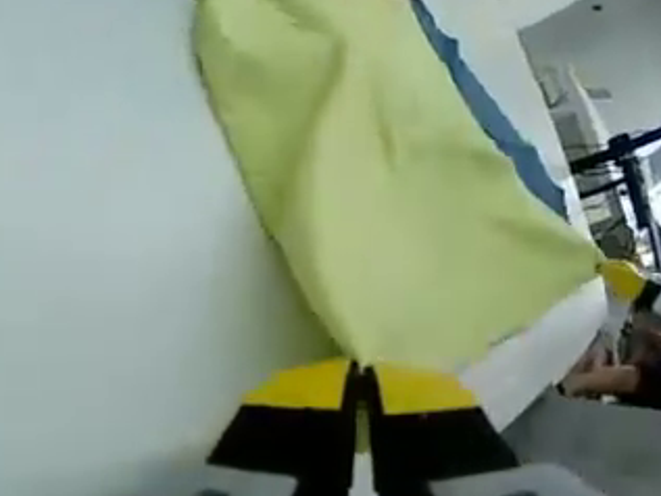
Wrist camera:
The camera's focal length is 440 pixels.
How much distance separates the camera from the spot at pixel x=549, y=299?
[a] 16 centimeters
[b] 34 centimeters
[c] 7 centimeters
b
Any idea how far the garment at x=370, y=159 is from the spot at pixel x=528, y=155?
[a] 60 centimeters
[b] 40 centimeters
b
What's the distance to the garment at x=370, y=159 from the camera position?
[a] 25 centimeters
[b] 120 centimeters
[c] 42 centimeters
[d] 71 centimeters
a
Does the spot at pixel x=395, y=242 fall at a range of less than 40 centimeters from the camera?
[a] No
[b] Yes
b
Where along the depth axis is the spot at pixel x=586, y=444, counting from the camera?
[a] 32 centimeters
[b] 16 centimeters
a
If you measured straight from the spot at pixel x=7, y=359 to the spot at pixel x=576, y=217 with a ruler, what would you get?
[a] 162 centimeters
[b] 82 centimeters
b
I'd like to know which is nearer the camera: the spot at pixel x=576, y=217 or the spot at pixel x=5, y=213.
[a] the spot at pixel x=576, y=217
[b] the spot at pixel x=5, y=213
b
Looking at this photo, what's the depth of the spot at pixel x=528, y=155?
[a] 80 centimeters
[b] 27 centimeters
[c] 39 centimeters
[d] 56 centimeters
d
